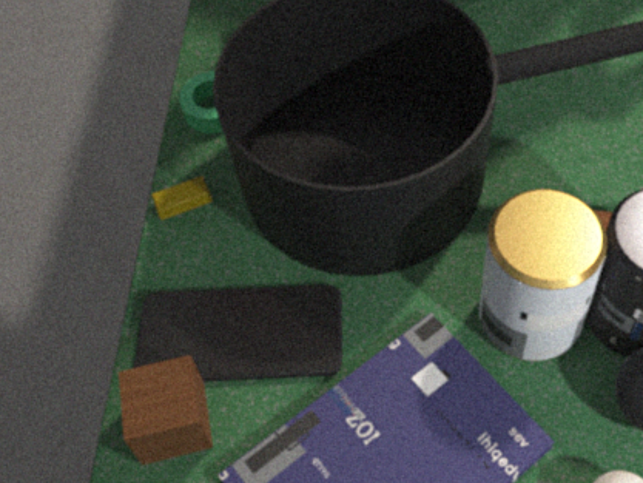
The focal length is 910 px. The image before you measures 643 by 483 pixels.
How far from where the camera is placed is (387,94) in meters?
0.77

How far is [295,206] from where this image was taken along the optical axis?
2.028ft

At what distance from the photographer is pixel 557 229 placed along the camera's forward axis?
561 mm

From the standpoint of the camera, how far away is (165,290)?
2.267 ft

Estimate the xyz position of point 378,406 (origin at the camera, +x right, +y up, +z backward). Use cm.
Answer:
(3.8, -11.0, -61.7)

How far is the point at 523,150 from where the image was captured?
731mm

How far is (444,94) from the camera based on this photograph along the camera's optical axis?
748mm

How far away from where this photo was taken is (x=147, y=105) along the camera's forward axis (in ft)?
5.70

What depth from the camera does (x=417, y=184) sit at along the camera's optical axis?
59.1 centimetres

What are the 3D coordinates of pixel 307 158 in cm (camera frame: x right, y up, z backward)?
(-1.1, 6.8, -74.0)

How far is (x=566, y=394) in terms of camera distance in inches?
24.37
